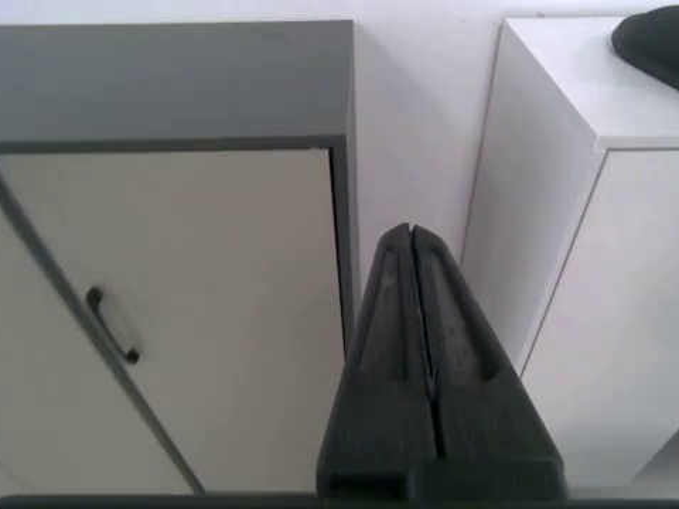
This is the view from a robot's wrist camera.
### is the cabinet door at pixel [191, 296] closer than 84 cm to the camera
yes

### Where along the depth axis is point [606, 226], counting from the camera, in centimetres? Answer in a sentence.
That's 40.3 cm.

### Compared with point [556, 21], is point [265, 260] closer to the camera?
yes

### In this picture, how far from the camera is point [297, 45], in centimetres? Answer in a sentence.
I'd say 50.5 cm.

